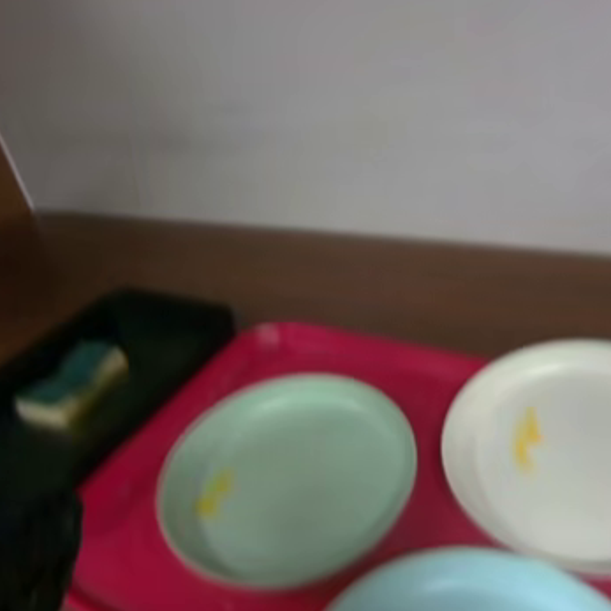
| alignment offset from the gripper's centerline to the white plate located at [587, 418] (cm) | right by 17, down by 18 |
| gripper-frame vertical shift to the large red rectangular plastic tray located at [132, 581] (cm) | down by 25 |
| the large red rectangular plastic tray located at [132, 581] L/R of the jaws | left |
